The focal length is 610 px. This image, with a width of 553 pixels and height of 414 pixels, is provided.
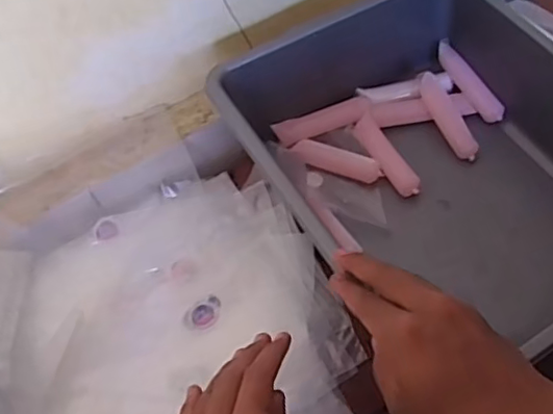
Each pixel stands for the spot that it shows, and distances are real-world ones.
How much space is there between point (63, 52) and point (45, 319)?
0.236 metres

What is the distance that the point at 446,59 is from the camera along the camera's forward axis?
673 mm

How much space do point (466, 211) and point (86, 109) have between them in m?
0.389

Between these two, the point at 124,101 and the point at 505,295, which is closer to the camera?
the point at 505,295

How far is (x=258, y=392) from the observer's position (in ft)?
1.282

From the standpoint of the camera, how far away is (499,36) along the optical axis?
603 millimetres

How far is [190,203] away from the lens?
2.096ft

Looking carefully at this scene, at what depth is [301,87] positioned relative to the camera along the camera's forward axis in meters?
0.651

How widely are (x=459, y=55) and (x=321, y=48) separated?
0.163m

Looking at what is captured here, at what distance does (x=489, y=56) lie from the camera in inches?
24.65

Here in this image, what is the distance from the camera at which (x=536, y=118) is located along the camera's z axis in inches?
23.62

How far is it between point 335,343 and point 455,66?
0.342 m

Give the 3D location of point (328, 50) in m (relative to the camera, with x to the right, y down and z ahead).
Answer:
(0.058, -0.167, 0.639)

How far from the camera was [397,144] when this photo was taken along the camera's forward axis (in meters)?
0.647

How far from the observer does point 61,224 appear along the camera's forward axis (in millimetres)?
642

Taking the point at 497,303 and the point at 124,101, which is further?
the point at 124,101

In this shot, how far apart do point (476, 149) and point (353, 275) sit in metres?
0.270

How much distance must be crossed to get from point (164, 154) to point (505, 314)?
376 millimetres

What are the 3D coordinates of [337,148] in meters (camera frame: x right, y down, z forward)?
(0.069, -0.063, 0.641)

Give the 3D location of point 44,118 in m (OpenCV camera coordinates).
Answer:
(-0.211, -0.086, 0.624)
